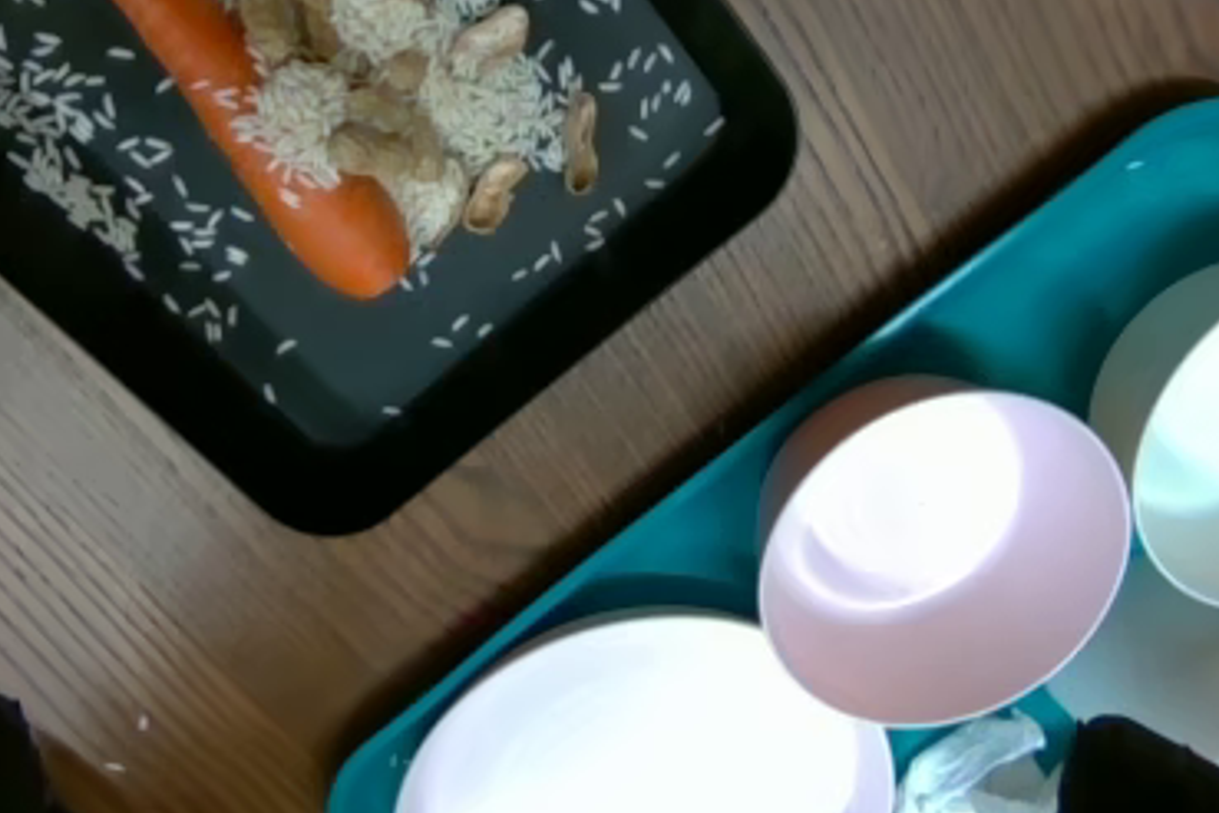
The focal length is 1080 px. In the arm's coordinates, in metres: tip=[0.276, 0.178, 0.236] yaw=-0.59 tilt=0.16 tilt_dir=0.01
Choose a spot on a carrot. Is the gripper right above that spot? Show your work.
Carrot: pixel (338, 226)
Spot straight below the gripper: (442, 204)
Offset right in the picture ≈ -0.029 m
Offset up in the picture ≈ -0.001 m
Picture right, in the arm's axes = (cos(yaw), sin(yaw)) = (cos(-0.59), sin(-0.59)) = (0.831, -0.556)
Picture up, in the arm's axes = (-sin(yaw), cos(yaw)) = (0.556, 0.831)
Move = offset right · picture right + offset up · picture up = -0.029 · (0.831, -0.556) + (-0.001) · (0.556, 0.831) = (-0.025, 0.015) m
Goal = tip + move = (0.276, 0.178) + (-0.025, 0.015) = (0.251, 0.193) m
Length of the move = √((-0.025)² + 0.015²) = 0.029 m
Lined up (within 0.02 m)? 0.029 ≥ 0.02, so no
